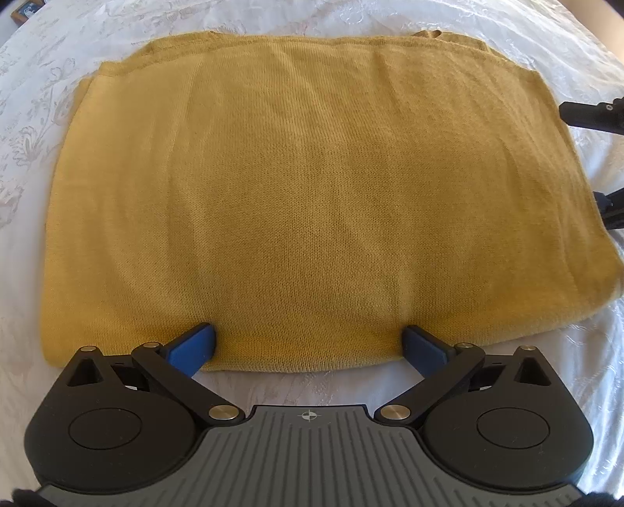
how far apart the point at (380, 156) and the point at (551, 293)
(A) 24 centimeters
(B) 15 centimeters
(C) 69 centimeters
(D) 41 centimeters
(B)
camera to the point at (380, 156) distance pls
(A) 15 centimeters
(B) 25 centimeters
(A)
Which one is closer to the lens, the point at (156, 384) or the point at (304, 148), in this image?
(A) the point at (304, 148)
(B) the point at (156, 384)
(B)
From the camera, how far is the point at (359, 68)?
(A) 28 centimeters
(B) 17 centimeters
(B)
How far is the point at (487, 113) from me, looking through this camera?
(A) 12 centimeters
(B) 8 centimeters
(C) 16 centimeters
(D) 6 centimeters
(C)
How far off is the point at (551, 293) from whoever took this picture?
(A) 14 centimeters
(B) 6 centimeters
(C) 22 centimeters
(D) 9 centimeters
(A)
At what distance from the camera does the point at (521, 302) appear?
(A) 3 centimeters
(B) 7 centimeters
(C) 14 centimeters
(C)
